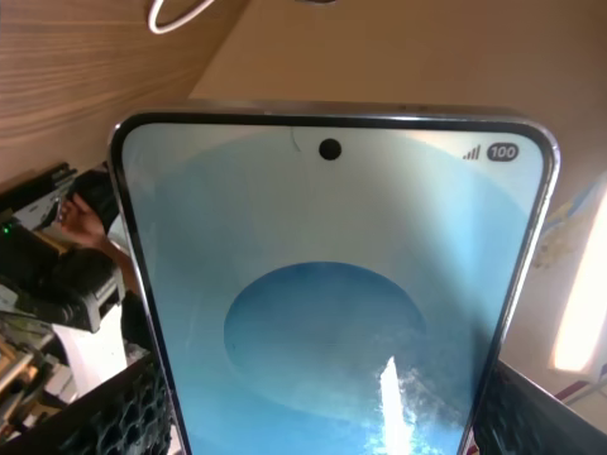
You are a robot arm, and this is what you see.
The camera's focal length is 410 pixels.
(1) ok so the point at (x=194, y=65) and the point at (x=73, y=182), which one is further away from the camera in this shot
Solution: point at (x=194, y=65)
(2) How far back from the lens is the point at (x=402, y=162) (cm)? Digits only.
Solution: 6.2
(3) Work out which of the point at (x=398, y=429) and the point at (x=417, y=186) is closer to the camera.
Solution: point at (x=417, y=186)
